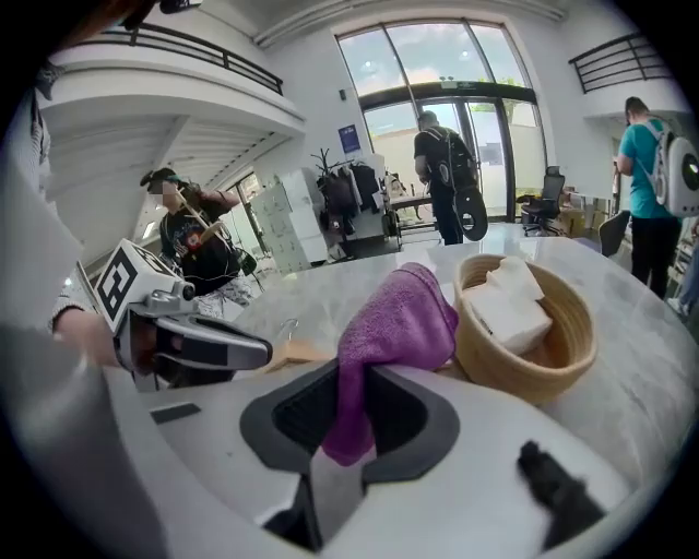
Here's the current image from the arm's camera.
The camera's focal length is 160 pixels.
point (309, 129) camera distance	238.1 cm
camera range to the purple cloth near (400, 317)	10.1 cm
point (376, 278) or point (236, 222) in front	Point (376, 278)
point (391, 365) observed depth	8.9 cm
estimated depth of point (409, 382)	7.3 cm
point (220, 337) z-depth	11.1 cm
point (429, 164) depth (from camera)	113.7 cm
